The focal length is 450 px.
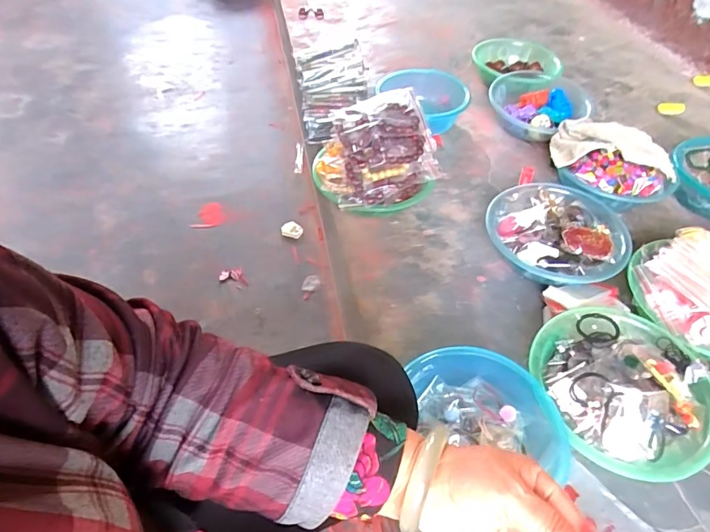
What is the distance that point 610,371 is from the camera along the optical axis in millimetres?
640

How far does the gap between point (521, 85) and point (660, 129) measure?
15.02 inches

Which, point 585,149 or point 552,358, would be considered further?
point 585,149

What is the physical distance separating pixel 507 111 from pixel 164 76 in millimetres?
1216

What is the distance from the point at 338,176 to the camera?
33.10 inches

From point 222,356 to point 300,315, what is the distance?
0.644 metres

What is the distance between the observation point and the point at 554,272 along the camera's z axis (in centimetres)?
73.9

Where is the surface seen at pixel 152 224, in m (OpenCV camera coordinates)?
(-0.480, -0.099, 1.072)

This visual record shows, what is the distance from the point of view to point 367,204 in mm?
814

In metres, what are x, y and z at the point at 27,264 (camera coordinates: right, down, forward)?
(-0.173, -0.001, 0.239)

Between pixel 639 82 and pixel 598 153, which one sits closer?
pixel 598 153

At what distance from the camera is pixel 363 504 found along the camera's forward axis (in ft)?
1.005

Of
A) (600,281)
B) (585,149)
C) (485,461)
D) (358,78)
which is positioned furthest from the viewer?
(358,78)

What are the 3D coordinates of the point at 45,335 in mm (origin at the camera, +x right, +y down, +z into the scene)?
(-142, 32, 209)

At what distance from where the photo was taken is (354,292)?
791 millimetres

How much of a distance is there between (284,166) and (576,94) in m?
0.759

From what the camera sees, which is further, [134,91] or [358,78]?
[134,91]

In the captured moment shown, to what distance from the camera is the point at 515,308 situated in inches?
29.82

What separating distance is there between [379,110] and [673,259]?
0.534m

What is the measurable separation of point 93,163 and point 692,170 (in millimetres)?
1449

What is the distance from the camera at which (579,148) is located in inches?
34.20

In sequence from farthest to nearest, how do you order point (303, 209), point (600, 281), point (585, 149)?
point (303, 209)
point (585, 149)
point (600, 281)

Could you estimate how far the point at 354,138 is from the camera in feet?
2.634
